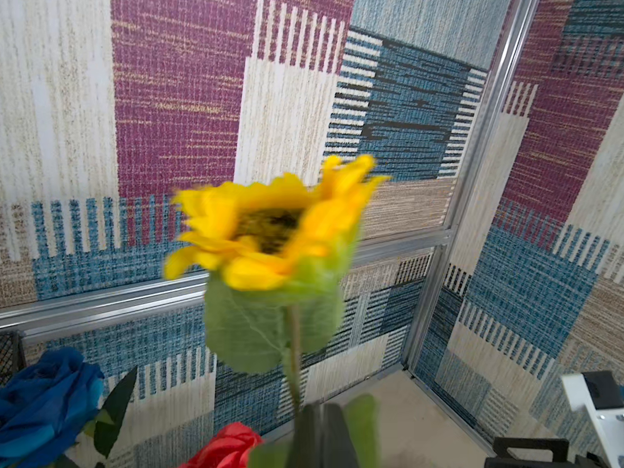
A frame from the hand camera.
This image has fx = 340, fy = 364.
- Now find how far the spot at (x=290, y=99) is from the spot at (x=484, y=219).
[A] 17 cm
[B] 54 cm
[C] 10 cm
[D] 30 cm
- B
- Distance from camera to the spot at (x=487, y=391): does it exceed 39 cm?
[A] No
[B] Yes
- B
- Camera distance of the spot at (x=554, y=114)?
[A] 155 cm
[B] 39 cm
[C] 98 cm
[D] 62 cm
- D
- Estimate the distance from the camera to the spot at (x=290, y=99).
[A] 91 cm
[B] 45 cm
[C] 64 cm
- B
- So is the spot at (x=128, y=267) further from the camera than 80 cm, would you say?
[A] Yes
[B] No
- B
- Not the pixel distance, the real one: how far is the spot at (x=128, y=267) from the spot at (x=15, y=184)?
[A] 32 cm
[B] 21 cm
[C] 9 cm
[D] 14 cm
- D
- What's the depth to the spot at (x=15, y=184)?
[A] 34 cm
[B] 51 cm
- A
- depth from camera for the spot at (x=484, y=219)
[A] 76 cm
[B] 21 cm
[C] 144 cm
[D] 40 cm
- A
